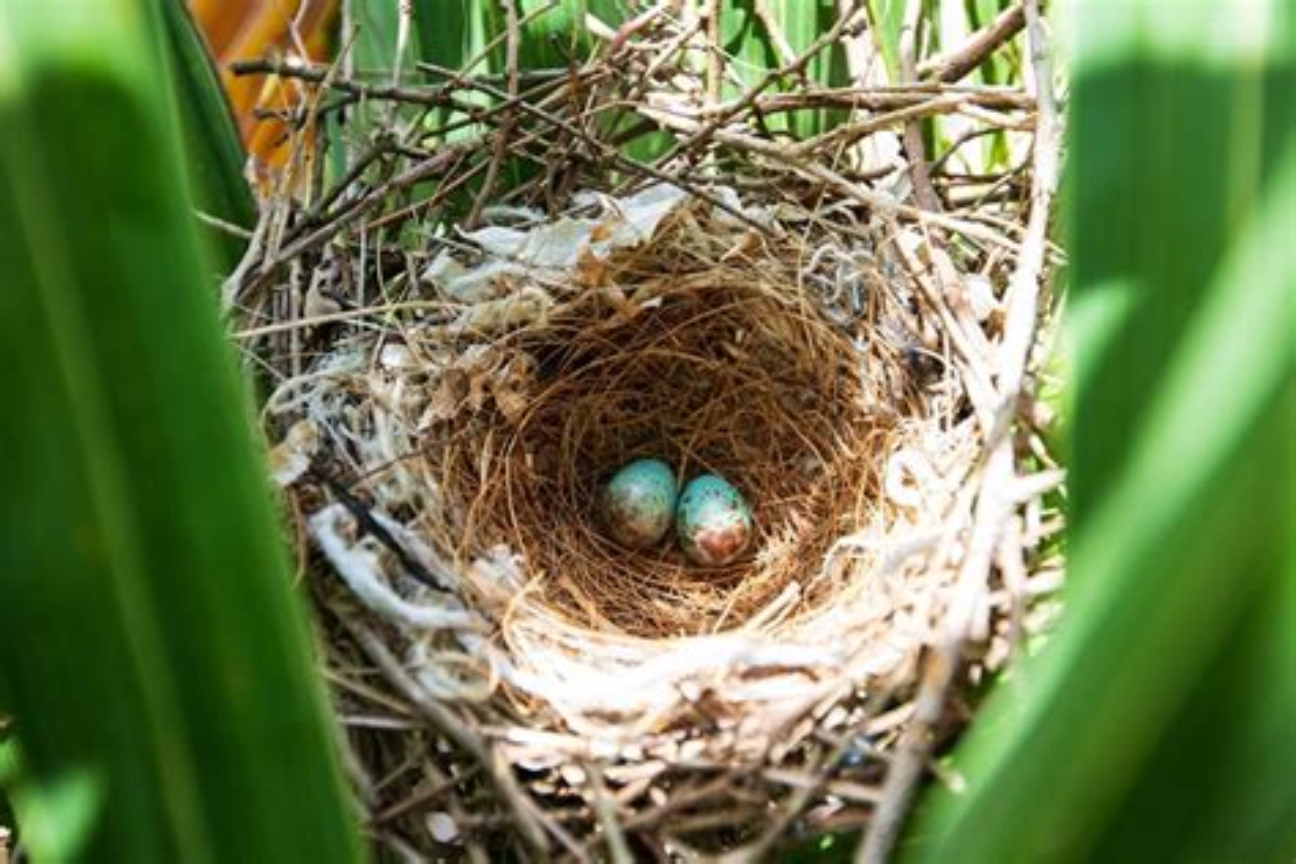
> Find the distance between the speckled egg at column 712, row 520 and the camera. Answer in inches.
21.5 inches, roughly.
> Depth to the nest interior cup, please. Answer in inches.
The camera is 22.5 inches from the nest interior cup.
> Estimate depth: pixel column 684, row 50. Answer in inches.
It's about 20.5 inches away.
